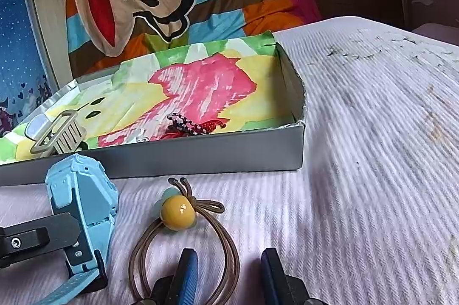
Does the width of the yellow bead fall short of 0.03 m?
a: Yes
b: No
a
The watch is the destination. Which way should the yellow bead be pushed: left or right?
a: left
b: right
a
